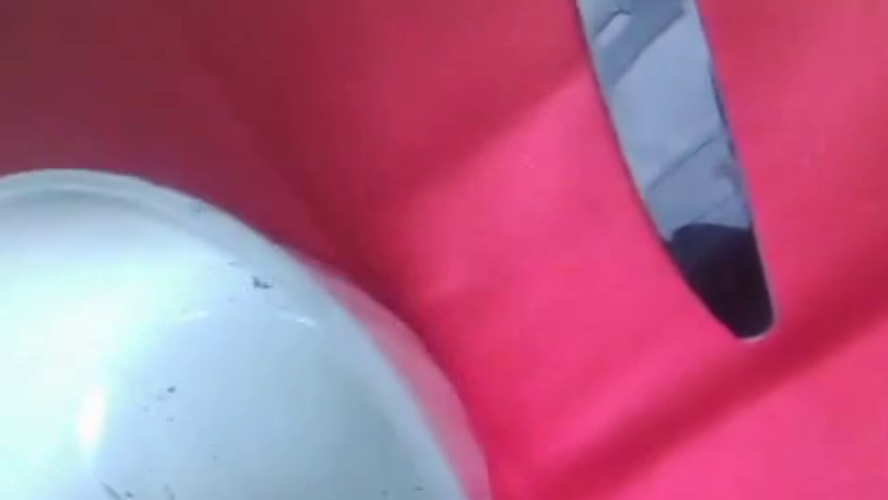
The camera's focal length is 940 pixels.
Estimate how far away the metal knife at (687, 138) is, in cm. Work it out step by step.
Physical size ≈ 1.6 cm
Opposite edges: (622, 156), (729, 127)
Size in pixels = √((729 - 622)² + (156 - 127)²) = 111 px
Depth = focal length · physical size / size in pixels = 940 · 1.6 / 111 = 13.5 cm
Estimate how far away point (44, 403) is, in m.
0.19
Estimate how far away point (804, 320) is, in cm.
14.3
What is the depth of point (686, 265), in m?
0.15
